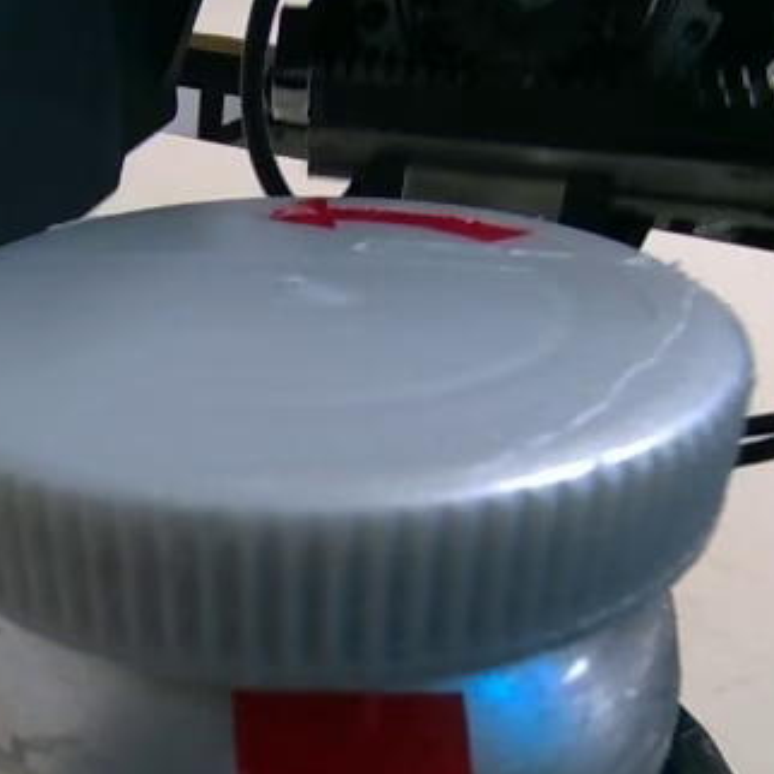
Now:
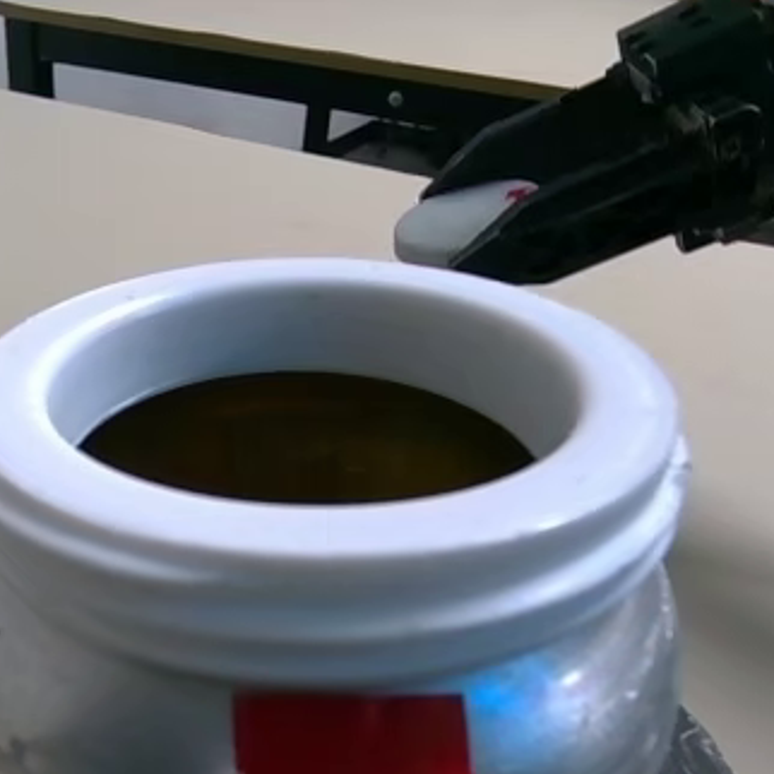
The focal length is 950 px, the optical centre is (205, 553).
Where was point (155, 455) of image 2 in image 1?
moved
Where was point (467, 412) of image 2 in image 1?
moved
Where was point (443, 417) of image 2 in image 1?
moved
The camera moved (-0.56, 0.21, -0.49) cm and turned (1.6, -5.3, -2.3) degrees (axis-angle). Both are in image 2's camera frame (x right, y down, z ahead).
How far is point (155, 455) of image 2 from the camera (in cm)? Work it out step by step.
Same point in image 1: it moved, so can't triangulate
Estimated depth ≈ 9.8 cm
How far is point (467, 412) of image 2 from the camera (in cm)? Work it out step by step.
Same point in image 1: it moved, so can't triangulate
Estimated depth ≈ 9.3 cm
